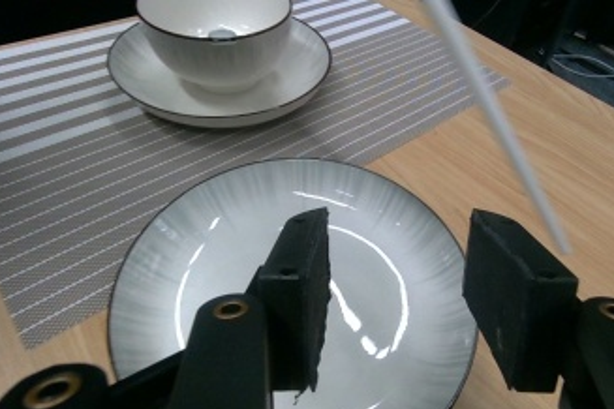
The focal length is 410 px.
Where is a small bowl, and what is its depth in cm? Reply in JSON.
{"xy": [218, 40], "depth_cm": 27.6}
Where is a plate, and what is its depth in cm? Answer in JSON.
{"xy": [400, 331], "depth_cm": 22.1}
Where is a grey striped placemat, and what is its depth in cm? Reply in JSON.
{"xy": [77, 164], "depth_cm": 28.8}
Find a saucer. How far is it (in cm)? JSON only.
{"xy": [177, 100], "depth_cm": 33.1}
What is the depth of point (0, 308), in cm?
21.9
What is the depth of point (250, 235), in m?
0.247
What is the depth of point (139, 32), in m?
0.354
